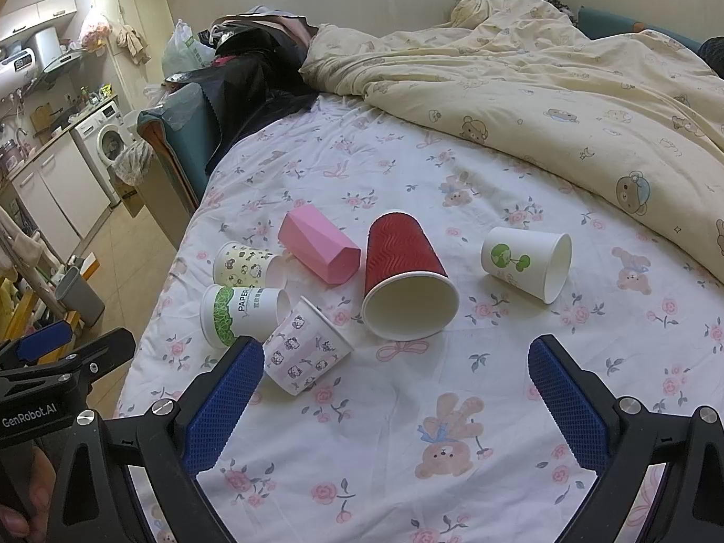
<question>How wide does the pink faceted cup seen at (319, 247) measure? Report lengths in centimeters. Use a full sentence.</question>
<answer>Edge to edge, the pink faceted cup seen at (319, 247) spans 5.9 cm.</answer>
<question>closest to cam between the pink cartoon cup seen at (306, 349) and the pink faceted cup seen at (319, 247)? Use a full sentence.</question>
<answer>Comparing how far the pink cartoon cup seen at (306, 349) and the pink faceted cup seen at (319, 247) are from the camera, the nearer is the pink cartoon cup.</answer>
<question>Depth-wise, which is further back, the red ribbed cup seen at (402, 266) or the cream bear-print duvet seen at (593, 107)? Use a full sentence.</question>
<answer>In terms of distance to the camera, between the red ribbed cup seen at (402, 266) and the cream bear-print duvet seen at (593, 107) the larger belongs to the cream bear-print duvet.</answer>
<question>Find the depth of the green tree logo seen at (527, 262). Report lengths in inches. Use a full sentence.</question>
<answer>The z-distance from the camera to the green tree logo seen at (527, 262) is 11.2 in.</answer>
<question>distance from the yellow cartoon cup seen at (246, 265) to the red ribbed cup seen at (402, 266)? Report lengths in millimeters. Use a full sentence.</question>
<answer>As the crow flies, the yellow cartoon cup seen at (246, 265) to the red ribbed cup seen at (402, 266) is 182 mm.</answer>
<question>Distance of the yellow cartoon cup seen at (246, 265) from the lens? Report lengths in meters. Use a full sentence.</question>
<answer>The depth of the yellow cartoon cup seen at (246, 265) is 0.331 m.</answer>
